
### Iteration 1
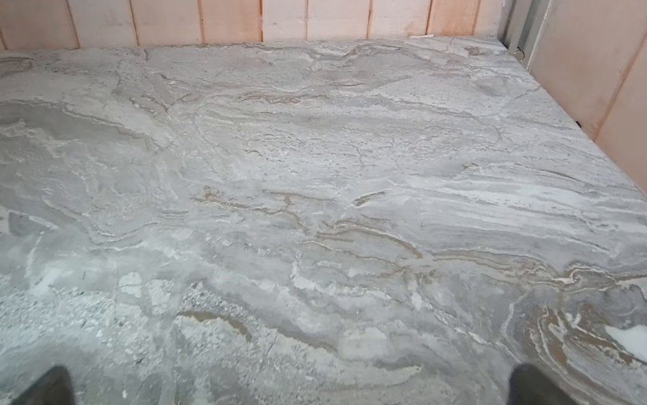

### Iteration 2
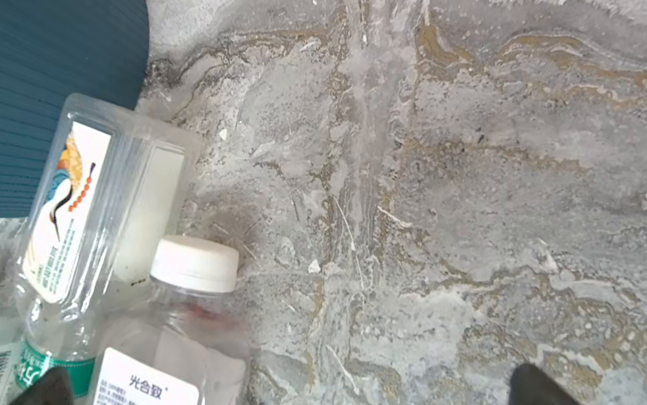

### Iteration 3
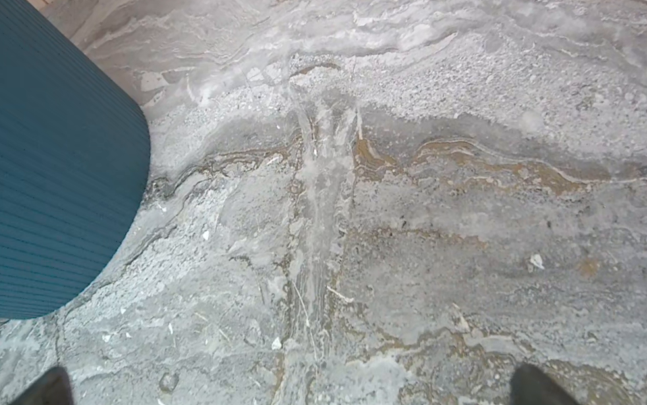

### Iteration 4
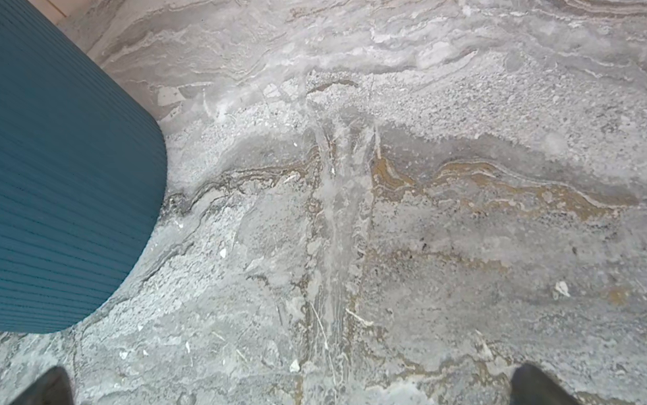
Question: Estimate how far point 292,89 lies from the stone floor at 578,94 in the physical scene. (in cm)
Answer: Around 18.5 centimeters

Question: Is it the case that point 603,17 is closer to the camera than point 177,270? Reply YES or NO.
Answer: YES

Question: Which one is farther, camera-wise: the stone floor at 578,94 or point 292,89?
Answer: Point 292,89

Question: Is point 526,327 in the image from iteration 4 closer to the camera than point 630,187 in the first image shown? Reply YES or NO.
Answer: YES

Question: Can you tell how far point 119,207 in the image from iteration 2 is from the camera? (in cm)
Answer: Around 19.8 centimeters

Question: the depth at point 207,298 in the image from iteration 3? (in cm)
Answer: Around 28.8 centimeters

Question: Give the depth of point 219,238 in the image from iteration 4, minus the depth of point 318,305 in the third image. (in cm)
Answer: 5.1 centimeters

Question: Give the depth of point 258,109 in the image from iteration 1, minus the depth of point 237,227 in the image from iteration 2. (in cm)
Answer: 11.3 centimeters

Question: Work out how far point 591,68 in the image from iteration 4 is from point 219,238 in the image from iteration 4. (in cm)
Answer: Around 24.9 centimeters

